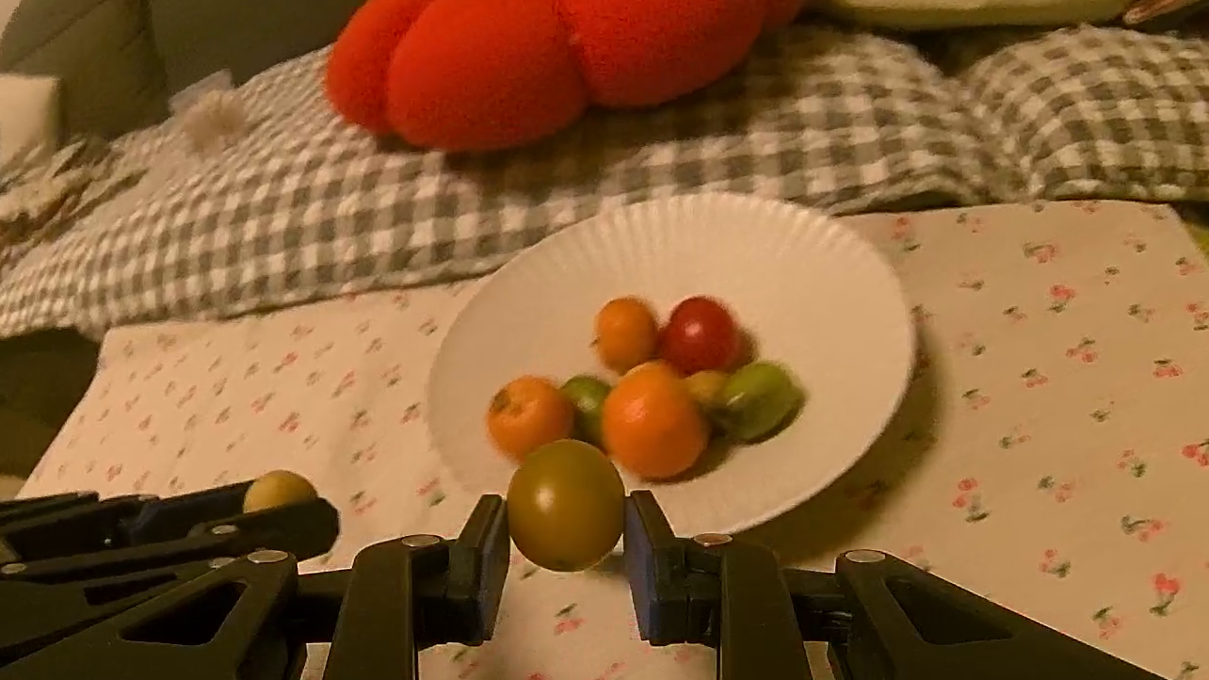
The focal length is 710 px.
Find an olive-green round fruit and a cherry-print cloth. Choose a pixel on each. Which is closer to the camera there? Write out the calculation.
Olive-green round fruit: at (566, 499), depth ≈ 13.4 cm
Cherry-print cloth: at (1088, 453), depth ≈ 22.5 cm
Compare the depths: 13.4 < 22.5
Answer: olive-green round fruit
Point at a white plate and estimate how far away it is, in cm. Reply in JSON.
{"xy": [822, 304], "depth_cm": 30.2}
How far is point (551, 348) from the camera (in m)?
0.346
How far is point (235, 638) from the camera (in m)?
0.066
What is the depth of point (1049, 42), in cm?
38.5
